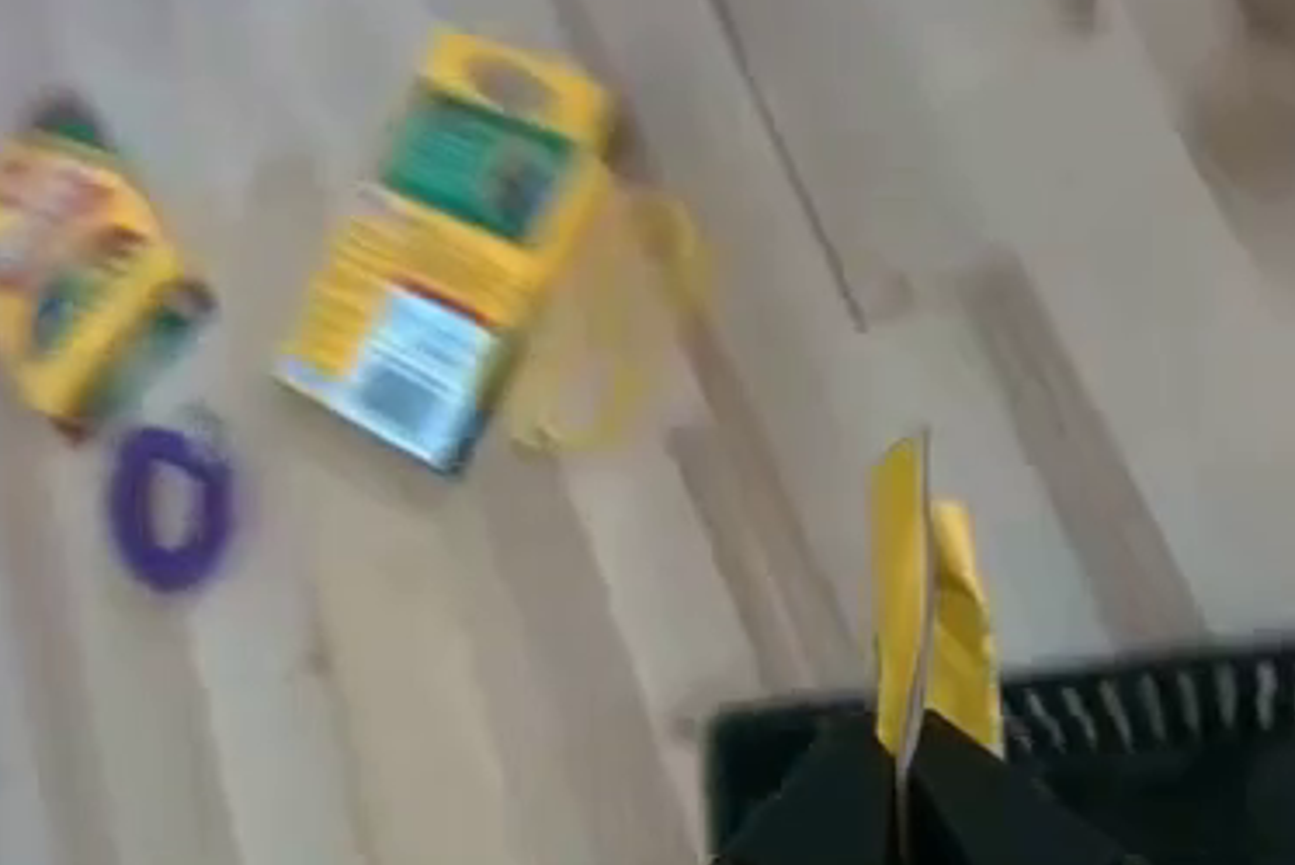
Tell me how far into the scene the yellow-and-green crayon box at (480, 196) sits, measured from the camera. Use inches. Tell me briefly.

It's roughly 12.5 in from the lens.

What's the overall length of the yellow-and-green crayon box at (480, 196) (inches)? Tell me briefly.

Estimated 4.6 in.

